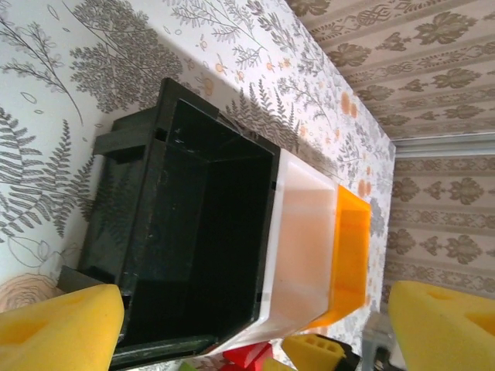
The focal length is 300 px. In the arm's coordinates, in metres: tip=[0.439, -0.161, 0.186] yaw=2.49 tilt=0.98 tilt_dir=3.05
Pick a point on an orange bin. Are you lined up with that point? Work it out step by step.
Orange bin: at (351, 243)
Going straight down, the gripper lands at: (58, 241)
Error right in the image ≈ 0.355 m
Error up in the image ≈ -0.048 m
Image right, in the arm's axes = (cos(yaw), sin(yaw)) = (cos(2.49), sin(2.49)) = (-0.795, 0.606)
Image up, in the arm's axes = (-sin(yaw), cos(yaw)) = (-0.606, -0.795)
Move = error right × image right + error up × image up = 0.355 × (-0.795, 0.606) + (-0.048) × (-0.606, -0.795) = (-0.253, 0.253) m
New position = tip + move = (0.439, -0.161) + (-0.253, 0.253) = (0.186, 0.092) m
Distance to move = √((-0.253)² + 0.253²) = 0.358 m
Lined up (within 0.02 m)? 0.358 ≥ 0.02, so no
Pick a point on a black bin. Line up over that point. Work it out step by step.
Black bin: at (178, 233)
Going straight down, the gripper lands at: (58, 241)
Error right in the image ≈ 0.095 m
Error up in the image ≈ -0.006 m (measured in the arm's xy plane; from this camera angle, the point appears above the landing spot)
Image right, in the arm's axes = (cos(yaw), sin(yaw)) = (cos(2.49), sin(2.49)) = (-0.795, 0.606)
Image up, in the arm's axes = (-sin(yaw), cos(yaw)) = (-0.606, -0.795)
Move = error right × image right + error up × image up = 0.095 × (-0.795, 0.606) + (-0.006) × (-0.606, -0.795) = (-0.072, 0.062) m
New position = tip + move = (0.439, -0.161) + (-0.072, 0.062) = (0.367, -0.099) m
Distance to move = √((-0.072)² + 0.062²) = 0.095 m
Lined up to begin with (within 0.02 m)? 0.095 ≥ 0.02, so no
